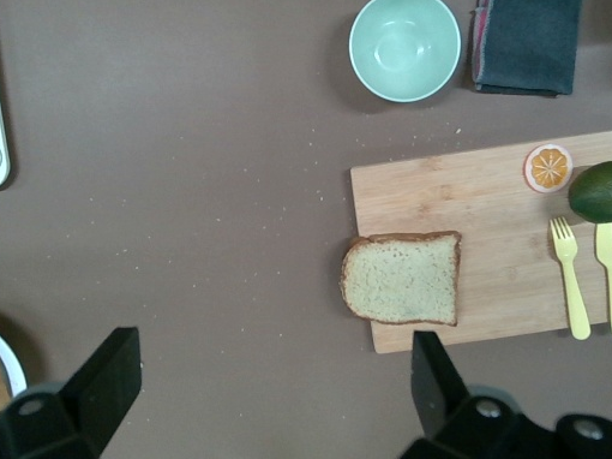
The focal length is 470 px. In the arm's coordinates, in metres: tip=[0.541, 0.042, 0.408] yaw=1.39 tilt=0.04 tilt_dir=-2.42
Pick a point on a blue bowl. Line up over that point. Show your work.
Blue bowl: pixel (406, 33)
Spot straight below the gripper: (308, 189)
Gap right in the image ≈ 0.113 m
Gap up in the image ≈ 0.182 m
Image right, in the arm's axes = (cos(yaw), sin(yaw)) = (cos(1.39), sin(1.39)) = (0.180, 0.984)
Image up, in the arm's axes = (-sin(yaw), cos(yaw)) = (-0.984, 0.180)
Move = gap right × image right + gap up × image up = 0.113 × (0.180, 0.984) + 0.182 × (-0.984, 0.180) = (-0.159, 0.144) m
Goal = tip + move = (0.541, 0.042) + (-0.159, 0.144) = (0.382, 0.186) m
Distance to move = √((-0.159)² + 0.144²) = 0.215 m
Lined up already (within 0.02 m)? 0.215 ≥ 0.02, so no
